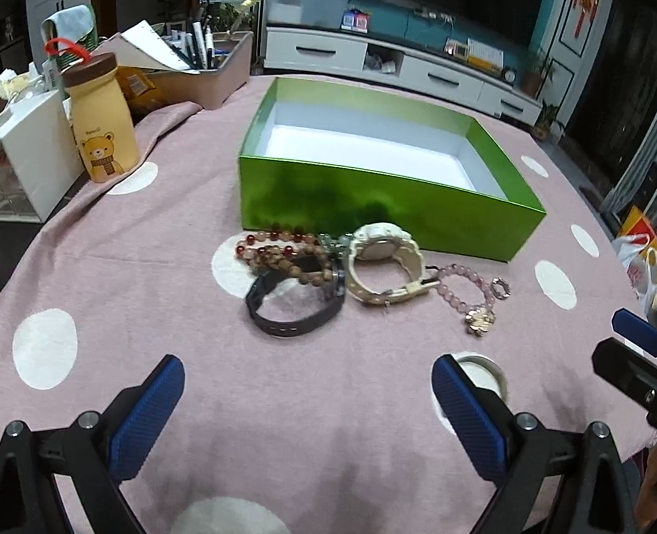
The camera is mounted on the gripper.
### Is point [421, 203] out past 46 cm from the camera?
no

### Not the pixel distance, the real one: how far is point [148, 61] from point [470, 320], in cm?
45.7

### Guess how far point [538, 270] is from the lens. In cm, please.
29.2

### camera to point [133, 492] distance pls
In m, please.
0.113

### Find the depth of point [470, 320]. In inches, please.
8.9

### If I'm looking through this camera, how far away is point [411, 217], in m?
0.242

